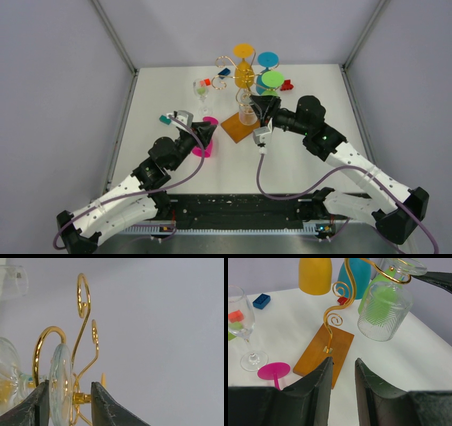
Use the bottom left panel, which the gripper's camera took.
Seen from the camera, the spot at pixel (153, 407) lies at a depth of 63.6 cm.
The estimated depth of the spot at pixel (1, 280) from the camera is 35.7 cm.
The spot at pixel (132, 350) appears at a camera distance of 68.3 cm.
